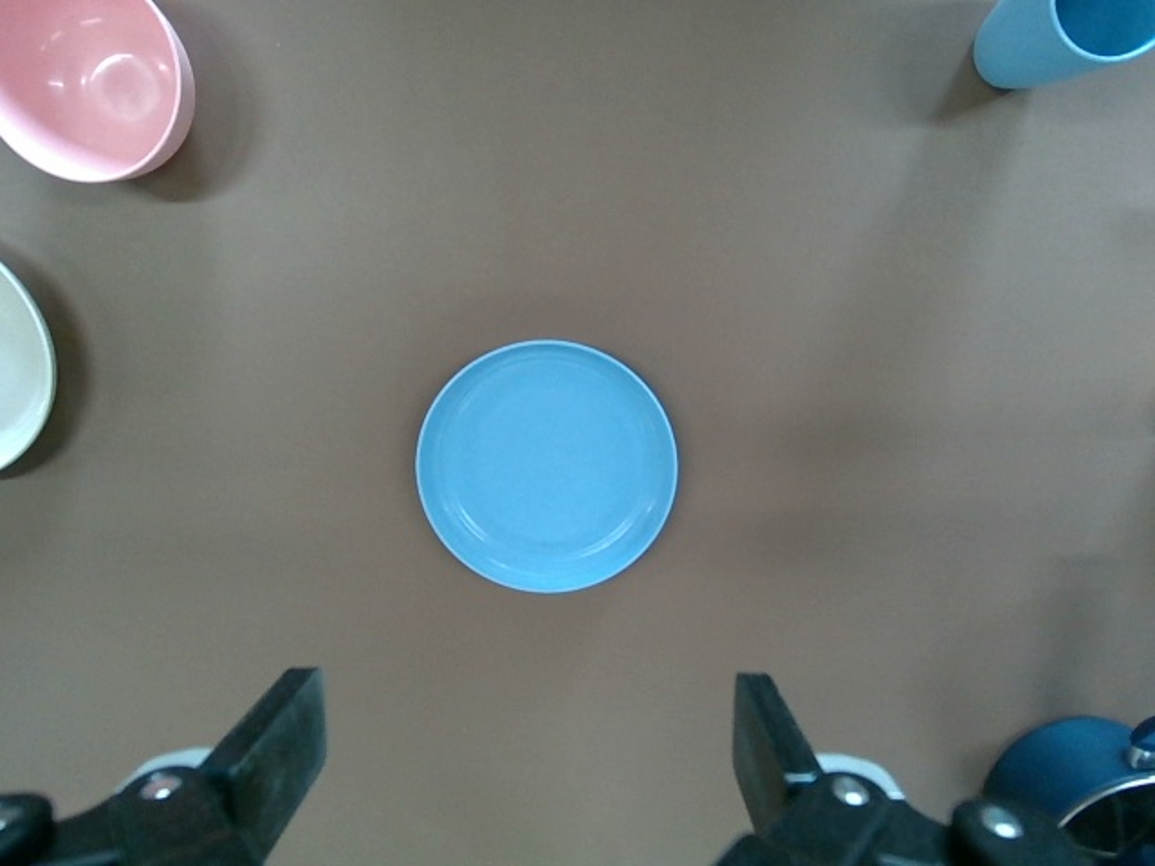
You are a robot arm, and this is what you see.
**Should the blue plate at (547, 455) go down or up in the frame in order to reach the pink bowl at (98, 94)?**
Up

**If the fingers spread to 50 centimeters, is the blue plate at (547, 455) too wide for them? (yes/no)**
No

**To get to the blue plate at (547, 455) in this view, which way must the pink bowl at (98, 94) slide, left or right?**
Right

